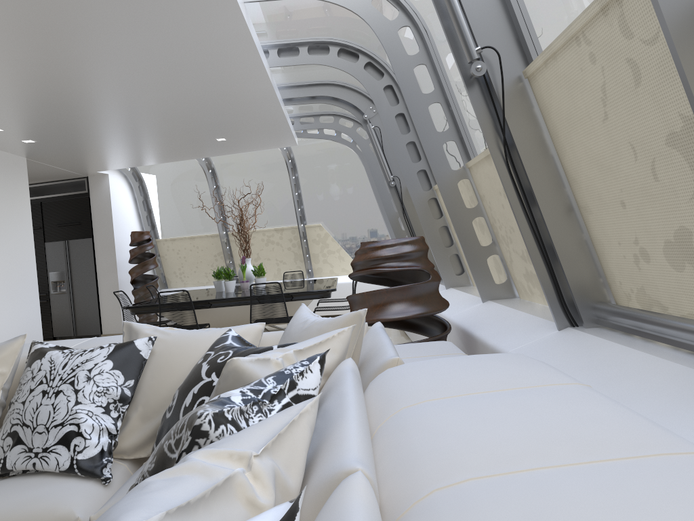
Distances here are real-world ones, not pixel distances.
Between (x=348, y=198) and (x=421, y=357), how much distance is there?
8.31m

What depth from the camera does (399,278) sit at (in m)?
4.01

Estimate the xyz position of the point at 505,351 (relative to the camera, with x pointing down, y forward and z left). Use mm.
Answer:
(438, 2912, -767)

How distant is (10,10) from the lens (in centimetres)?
386

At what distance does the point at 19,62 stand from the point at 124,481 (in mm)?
3986

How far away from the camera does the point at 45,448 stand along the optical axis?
6.85ft

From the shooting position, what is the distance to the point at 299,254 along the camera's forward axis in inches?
445

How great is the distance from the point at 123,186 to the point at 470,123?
858cm

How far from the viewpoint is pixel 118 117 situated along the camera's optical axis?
22.2 feet

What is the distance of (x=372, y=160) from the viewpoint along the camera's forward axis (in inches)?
353

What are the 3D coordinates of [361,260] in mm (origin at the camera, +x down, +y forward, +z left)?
(-2, 3593, -87)

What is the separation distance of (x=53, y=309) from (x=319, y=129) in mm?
5937

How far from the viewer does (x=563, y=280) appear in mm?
2841

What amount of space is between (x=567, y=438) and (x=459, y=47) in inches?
89.1

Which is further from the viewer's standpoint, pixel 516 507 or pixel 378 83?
pixel 378 83

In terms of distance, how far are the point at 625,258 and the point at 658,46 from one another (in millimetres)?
973

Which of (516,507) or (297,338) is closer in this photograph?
(516,507)

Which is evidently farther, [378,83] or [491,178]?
[378,83]

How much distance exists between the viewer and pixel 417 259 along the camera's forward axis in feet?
11.8

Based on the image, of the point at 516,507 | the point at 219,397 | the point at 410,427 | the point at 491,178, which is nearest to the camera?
the point at 516,507

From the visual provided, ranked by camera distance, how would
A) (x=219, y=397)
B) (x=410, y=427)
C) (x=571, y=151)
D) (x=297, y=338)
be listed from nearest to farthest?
(x=410, y=427) → (x=219, y=397) → (x=297, y=338) → (x=571, y=151)

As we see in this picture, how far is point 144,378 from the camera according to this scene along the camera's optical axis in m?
2.32

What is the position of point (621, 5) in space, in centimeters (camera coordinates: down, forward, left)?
(-77, 183, -83)
